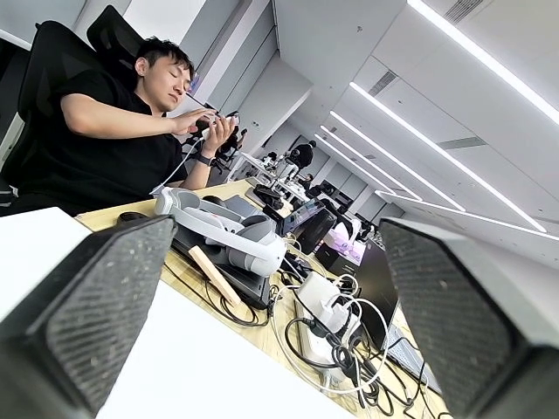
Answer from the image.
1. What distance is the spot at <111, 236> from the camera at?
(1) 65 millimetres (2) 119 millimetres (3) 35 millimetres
1
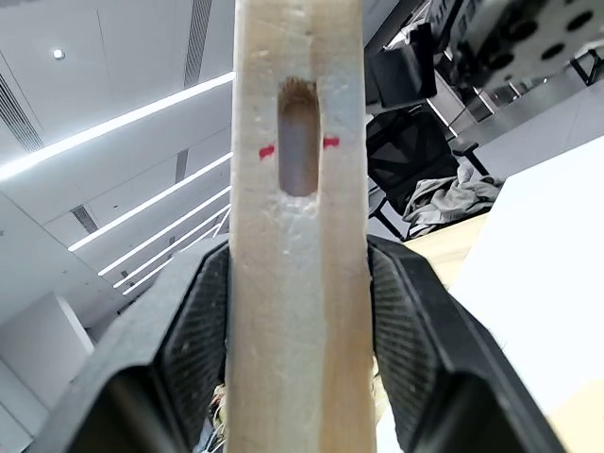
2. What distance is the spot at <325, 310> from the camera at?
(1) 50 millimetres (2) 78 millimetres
2
